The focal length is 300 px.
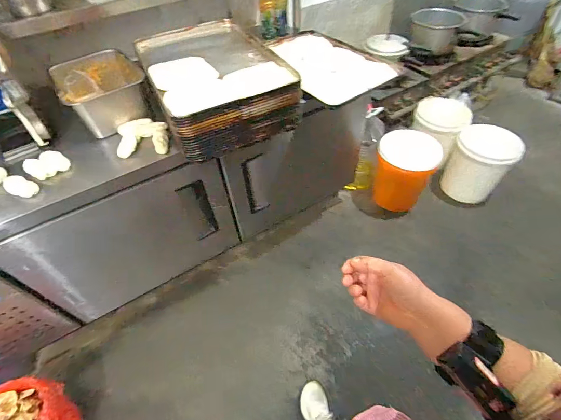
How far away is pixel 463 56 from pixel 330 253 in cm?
168.0

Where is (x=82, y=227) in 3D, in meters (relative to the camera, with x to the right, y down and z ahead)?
(-0.822, 0.074, 1.246)

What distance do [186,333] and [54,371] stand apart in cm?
53.2

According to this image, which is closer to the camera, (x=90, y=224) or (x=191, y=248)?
(x=90, y=224)

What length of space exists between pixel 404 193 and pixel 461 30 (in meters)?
1.20

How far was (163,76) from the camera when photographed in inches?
38.16

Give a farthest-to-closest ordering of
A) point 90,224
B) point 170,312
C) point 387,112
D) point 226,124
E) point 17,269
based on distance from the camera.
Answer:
point 387,112
point 170,312
point 90,224
point 17,269
point 226,124

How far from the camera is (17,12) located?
1015mm

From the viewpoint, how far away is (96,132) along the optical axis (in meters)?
1.02

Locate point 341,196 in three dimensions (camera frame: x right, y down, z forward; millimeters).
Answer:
(373, -81, 1834)

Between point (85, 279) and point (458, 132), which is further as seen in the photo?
point (458, 132)

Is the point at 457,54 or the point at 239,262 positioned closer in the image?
the point at 239,262

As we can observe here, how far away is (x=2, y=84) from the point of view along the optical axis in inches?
33.74

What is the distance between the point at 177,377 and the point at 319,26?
7.152 ft

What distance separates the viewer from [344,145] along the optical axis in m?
1.63

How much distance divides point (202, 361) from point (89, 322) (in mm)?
528

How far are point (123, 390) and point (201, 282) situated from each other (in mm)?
527

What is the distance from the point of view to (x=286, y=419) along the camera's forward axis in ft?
3.63

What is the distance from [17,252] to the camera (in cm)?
100.9

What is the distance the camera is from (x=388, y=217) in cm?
175.9

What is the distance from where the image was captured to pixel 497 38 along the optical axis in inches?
81.04

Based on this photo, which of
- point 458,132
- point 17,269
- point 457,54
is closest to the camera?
point 17,269

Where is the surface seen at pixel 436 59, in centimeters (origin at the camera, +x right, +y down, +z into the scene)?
(107.1, -103.8, 206.7)
